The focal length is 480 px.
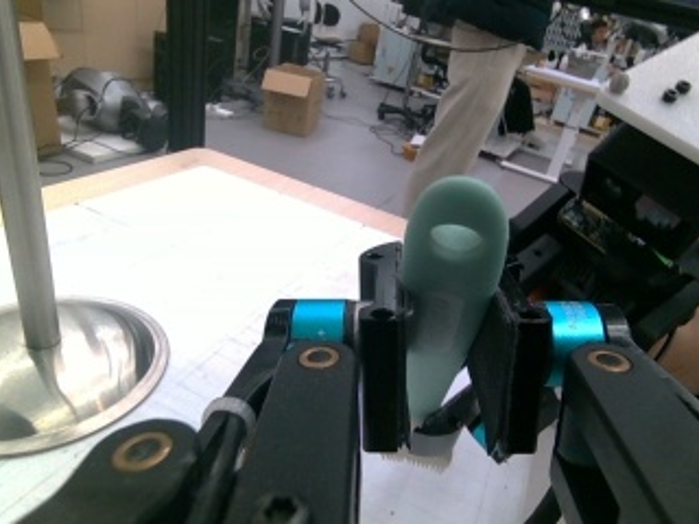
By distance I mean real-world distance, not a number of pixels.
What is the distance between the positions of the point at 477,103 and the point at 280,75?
1.800 meters

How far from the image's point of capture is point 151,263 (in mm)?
459

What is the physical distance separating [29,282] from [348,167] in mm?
2393

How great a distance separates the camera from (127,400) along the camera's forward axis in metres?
0.316

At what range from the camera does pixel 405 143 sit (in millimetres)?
3245

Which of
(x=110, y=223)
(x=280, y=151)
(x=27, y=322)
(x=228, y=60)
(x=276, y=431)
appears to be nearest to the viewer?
(x=276, y=431)

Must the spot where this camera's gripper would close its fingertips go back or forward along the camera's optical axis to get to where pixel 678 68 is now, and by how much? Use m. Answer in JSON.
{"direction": "forward", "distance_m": 0.026}

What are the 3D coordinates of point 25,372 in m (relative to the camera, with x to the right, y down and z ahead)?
(-0.204, 0.070, 0.316)

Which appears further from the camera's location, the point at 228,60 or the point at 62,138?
the point at 228,60

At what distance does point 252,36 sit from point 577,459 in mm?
3752

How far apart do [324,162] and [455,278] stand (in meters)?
2.600

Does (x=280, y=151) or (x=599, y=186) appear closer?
(x=599, y=186)

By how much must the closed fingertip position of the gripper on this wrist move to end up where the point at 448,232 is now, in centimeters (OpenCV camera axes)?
(-0.1, -1.3, -2.8)

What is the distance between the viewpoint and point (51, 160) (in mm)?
2053

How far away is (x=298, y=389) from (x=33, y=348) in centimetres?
33.1

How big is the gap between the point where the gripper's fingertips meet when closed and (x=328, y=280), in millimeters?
373

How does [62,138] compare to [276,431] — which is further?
[62,138]

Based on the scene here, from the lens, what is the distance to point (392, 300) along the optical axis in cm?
8.4

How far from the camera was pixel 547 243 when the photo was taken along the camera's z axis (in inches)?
6.95

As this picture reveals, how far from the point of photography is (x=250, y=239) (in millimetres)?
529

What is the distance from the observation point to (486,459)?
1.053 feet

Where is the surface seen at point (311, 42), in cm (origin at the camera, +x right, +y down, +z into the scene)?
(-30.4, -180.1, 391.4)

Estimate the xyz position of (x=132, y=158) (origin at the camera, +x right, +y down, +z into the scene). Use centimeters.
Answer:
(-97.4, -46.9, 222.0)

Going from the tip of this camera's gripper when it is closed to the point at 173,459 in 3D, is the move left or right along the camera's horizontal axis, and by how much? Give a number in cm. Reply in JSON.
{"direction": "left", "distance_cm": 3.8}

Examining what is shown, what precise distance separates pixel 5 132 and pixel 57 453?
17.7 centimetres

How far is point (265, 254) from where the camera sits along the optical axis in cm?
50.7

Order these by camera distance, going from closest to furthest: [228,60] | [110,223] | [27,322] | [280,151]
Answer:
[27,322] → [110,223] → [280,151] → [228,60]
